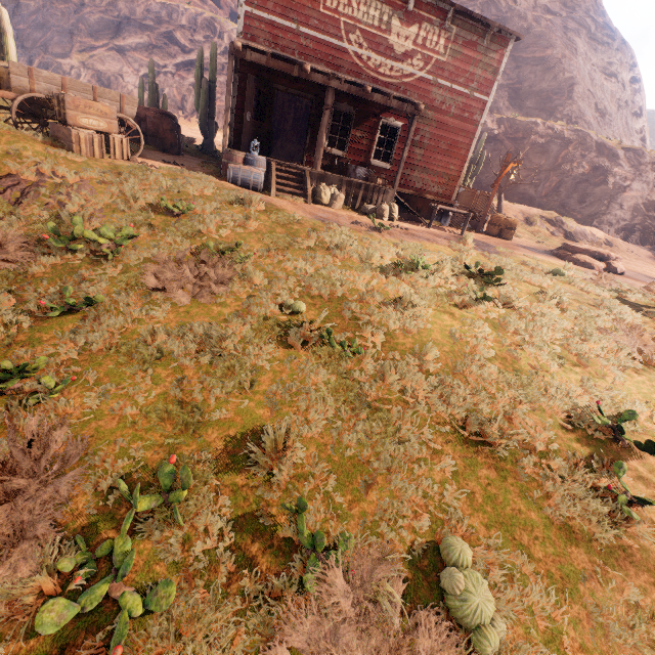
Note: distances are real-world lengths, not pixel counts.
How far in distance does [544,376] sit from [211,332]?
517 centimetres

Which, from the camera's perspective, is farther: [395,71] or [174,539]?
[395,71]

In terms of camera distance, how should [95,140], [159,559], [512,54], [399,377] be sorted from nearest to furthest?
[159,559] → [399,377] → [95,140] → [512,54]

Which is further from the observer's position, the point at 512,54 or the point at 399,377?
the point at 512,54

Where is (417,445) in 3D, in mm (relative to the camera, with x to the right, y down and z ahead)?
(1045, 1380, 3822)

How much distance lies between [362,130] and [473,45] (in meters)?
5.08

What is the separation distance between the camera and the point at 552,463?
13.1ft

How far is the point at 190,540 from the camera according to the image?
2693mm

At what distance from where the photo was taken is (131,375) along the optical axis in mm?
3938

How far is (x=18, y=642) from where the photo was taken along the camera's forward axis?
84.4 inches

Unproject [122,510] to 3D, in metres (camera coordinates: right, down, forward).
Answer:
(-1.76, 1.57, 2.81)

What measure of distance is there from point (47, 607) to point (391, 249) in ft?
25.2

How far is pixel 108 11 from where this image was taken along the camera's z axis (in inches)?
1336

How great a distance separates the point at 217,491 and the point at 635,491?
4.76 metres

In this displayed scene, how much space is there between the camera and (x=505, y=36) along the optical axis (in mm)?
12492

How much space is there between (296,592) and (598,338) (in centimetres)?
665

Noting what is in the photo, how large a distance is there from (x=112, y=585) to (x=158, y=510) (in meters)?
0.60

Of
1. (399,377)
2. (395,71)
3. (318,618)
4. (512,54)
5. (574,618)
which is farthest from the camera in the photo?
(512,54)

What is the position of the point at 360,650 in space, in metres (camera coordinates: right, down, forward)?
(0.22, 2.18, 2.21)

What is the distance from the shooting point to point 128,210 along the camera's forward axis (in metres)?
6.57

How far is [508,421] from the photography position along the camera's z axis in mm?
4441

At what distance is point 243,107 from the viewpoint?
11688 millimetres

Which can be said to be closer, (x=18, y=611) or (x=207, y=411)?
(x=18, y=611)
